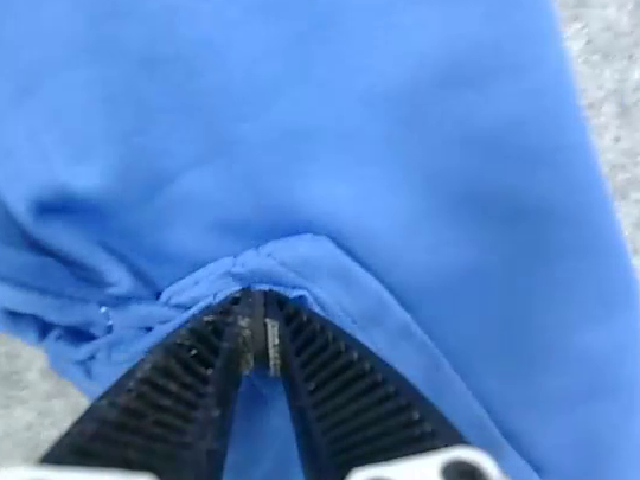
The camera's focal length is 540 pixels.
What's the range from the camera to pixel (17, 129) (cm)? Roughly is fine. 11 cm.
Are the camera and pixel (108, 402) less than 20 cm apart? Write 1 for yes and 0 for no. 1
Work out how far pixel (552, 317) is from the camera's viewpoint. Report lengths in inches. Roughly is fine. 5 in.
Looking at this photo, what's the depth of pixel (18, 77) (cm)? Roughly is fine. 10 cm.
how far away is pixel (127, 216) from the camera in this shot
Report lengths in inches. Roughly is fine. 5 in.
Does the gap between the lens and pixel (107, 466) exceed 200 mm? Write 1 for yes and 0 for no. 0
